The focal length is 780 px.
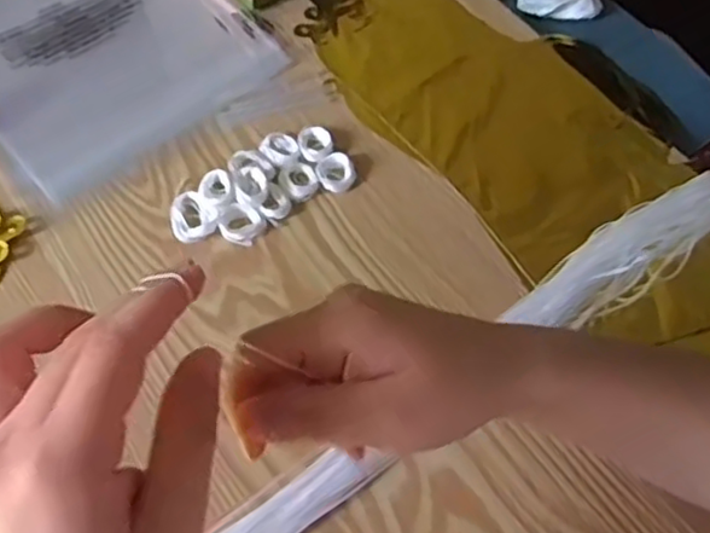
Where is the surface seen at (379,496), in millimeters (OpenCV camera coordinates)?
(14, 126, 440)

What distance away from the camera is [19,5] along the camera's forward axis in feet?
2.039

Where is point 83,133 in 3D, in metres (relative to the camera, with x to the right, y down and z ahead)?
(-0.194, -0.096, 0.564)

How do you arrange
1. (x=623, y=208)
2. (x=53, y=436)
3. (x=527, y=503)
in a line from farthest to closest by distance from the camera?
(x=623, y=208)
(x=527, y=503)
(x=53, y=436)

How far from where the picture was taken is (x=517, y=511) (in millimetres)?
439

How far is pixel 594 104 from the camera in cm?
57.6

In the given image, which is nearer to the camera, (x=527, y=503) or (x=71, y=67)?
(x=527, y=503)

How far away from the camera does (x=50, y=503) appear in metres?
0.213

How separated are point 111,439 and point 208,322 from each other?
0.860 ft

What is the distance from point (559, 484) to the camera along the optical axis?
44.8 centimetres

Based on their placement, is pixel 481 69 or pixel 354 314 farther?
pixel 481 69

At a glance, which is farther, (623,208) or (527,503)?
(623,208)

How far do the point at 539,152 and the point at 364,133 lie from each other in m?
0.127

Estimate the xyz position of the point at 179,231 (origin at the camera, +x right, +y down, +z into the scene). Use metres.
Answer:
(-0.115, -0.024, 0.516)

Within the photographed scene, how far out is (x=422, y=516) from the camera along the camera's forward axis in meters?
0.436

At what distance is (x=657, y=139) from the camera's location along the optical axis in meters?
0.584

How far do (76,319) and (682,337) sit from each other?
38.6 cm

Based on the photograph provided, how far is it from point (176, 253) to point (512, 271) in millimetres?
219

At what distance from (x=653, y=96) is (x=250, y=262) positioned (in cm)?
35.0

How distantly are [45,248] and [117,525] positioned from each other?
0.331 meters

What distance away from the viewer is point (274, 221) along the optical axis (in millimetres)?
524

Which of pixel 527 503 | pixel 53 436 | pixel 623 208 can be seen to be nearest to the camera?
pixel 53 436

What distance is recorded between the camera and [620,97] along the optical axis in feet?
2.004
